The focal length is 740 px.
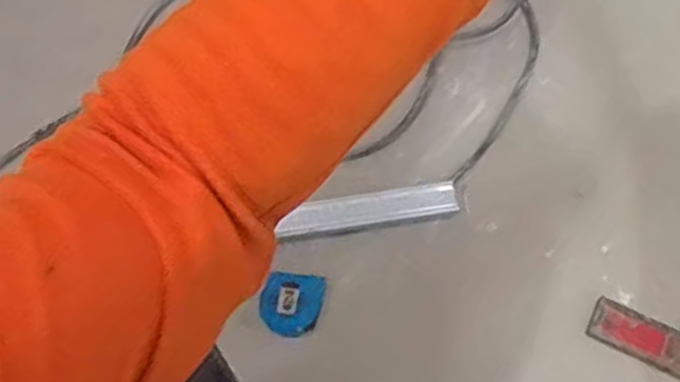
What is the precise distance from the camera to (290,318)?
71.2 cm

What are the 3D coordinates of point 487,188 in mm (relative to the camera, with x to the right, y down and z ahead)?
(158, -2, 778)

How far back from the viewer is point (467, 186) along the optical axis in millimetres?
776

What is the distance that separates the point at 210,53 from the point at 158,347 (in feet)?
0.386

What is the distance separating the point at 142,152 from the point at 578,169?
59.2 cm

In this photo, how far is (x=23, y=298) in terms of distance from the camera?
0.809 feet

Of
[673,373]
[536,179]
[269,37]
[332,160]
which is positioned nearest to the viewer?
[269,37]

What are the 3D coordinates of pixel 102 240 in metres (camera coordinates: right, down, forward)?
(-0.086, 0.018, 0.273)

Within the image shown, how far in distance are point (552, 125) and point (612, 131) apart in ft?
0.215

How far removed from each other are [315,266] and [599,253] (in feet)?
0.956

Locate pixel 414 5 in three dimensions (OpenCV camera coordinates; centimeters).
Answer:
(3.0, -7.5, 29.3)

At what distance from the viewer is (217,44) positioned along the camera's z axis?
0.973 ft

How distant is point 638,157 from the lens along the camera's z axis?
0.785 m

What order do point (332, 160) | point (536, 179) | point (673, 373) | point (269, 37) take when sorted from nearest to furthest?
point (269, 37) < point (332, 160) < point (673, 373) < point (536, 179)

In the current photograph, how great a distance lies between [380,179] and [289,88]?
48.8 cm

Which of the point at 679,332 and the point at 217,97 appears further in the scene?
the point at 679,332

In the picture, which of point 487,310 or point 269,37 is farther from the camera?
point 487,310

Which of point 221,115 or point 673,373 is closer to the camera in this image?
point 221,115

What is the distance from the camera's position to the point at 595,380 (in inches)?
27.63

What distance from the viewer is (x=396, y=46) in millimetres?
304

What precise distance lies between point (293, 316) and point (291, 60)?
45.2 cm

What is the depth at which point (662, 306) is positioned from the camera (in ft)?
2.368

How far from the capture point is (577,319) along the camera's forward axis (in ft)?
2.372
